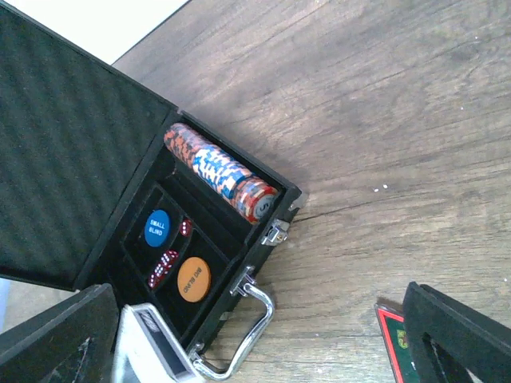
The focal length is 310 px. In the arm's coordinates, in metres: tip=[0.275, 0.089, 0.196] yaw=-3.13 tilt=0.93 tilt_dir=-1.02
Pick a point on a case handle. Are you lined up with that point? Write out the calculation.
Case handle: pixel (245, 286)
Where the gripper would land if it went straight down: (395, 299)
Offset right in the picture ≈ -0.123 m
Offset up in the picture ≈ 0.009 m
Picture right, in the arm's axes = (cos(yaw), sin(yaw)) = (cos(-3.13), sin(-3.13)) = (-1.000, -0.012)
Picture up, in the arm's axes = (-sin(yaw), cos(yaw)) = (0.012, -1.000)
Move = offset right × picture right + offset up × picture up = -0.123 × (-1.000, -0.012) + 0.009 × (0.012, -1.000) = (0.123, -0.008) m
New position = tip + move = (0.275, 0.089) + (0.123, -0.008) = (0.398, 0.081) m
Distance to move = √(0.123² + (-0.008)²) = 0.123 m
Lined up (within 0.02 m)? 0.123 ≥ 0.02, so no
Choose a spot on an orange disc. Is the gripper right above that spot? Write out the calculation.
Orange disc: pixel (194, 277)
Where the gripper would land if it went straight down: (395, 299)
Offset right in the picture ≈ -0.204 m
Offset up in the picture ≈ 0.020 m
Picture right, in the arm's axes = (cos(yaw), sin(yaw)) = (cos(-3.13), sin(-3.13)) = (-1.000, -0.012)
Picture up, in the arm's axes = (-sin(yaw), cos(yaw)) = (0.012, -1.000)
Move = offset right × picture right + offset up × picture up = -0.204 × (-1.000, -0.012) + 0.020 × (0.012, -1.000) = (0.204, -0.018) m
New position = tip + move = (0.275, 0.089) + (0.204, -0.018) = (0.479, 0.071) m
Distance to move = √(0.204² + (-0.018)²) = 0.205 m
Lined up (within 0.02 m)? 0.205 ≥ 0.02, so no
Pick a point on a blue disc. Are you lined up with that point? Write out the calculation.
Blue disc: pixel (156, 229)
Where the gripper would land if it went straight down: (395, 299)
Offset right in the picture ≈ -0.275 m
Offset up in the picture ≈ 0.081 m
Picture right, in the arm's axes = (cos(yaw), sin(yaw)) = (cos(-3.13), sin(-3.13)) = (-1.000, -0.012)
Picture up, in the arm's axes = (-sin(yaw), cos(yaw)) = (0.012, -1.000)
Move = offset right × picture right + offset up × picture up = -0.275 × (-1.000, -0.012) + 0.081 × (0.012, -1.000) = (0.276, -0.078) m
New position = tip + move = (0.275, 0.089) + (0.276, -0.078) = (0.551, 0.011) m
Distance to move = √(0.276² + (-0.078)²) = 0.287 m
Lined up (within 0.02 m)? 0.287 ≥ 0.02, so no
